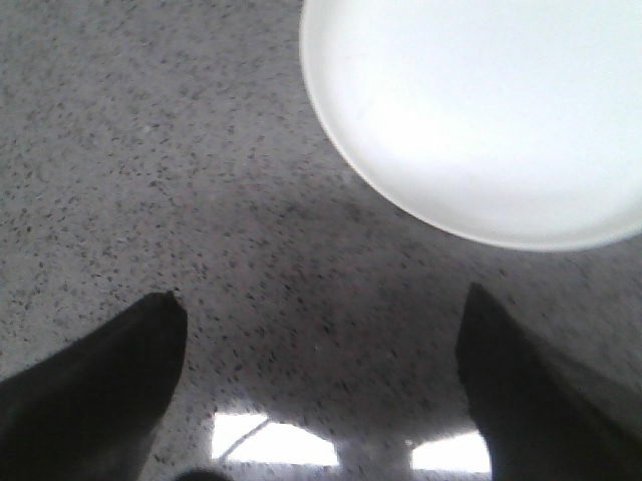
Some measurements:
- distance camera to the surface at (351,133) (cm): 22.2
- farther from lens, the surface at (63,34) or the surface at (26,304): surface at (63,34)
- depth of the surface at (275,273) (cm): 21.9
